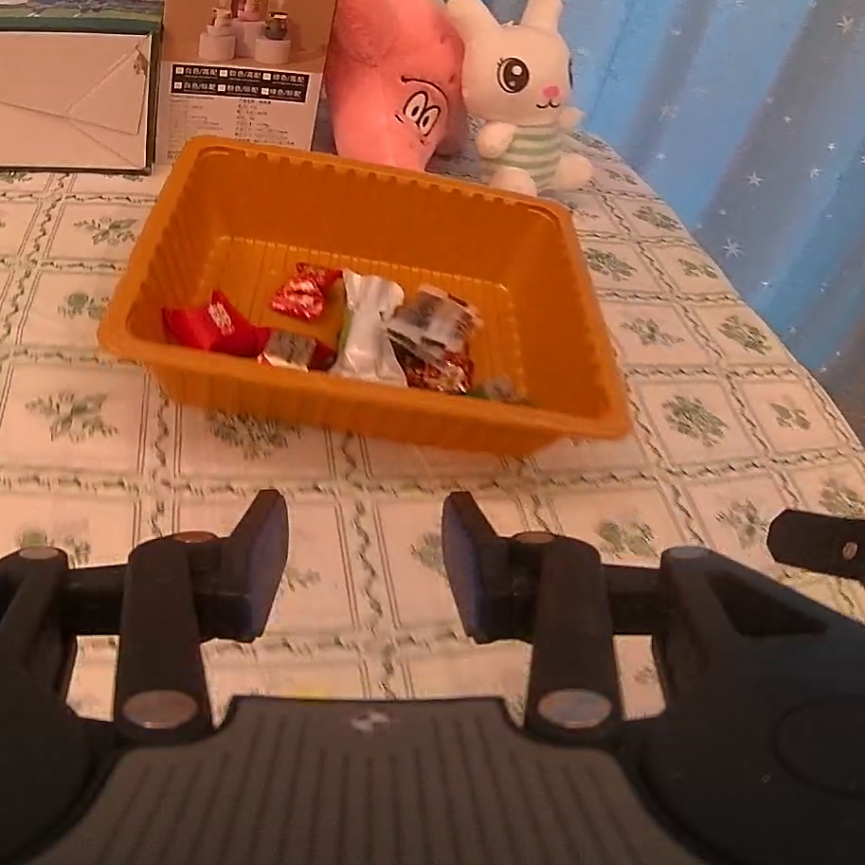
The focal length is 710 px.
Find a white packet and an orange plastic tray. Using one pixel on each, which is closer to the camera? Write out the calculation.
White packet: at (367, 341), depth ≈ 40.9 cm
Orange plastic tray: at (367, 189), depth ≈ 48.3 cm
Compare the depths: 40.9 < 48.3
Closer: white packet
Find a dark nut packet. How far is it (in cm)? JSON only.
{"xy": [434, 321], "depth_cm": 41.5}
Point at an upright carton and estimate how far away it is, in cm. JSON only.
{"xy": [251, 35], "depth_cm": 51.3}
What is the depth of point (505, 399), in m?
0.424
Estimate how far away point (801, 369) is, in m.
0.529
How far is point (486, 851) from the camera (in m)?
0.043
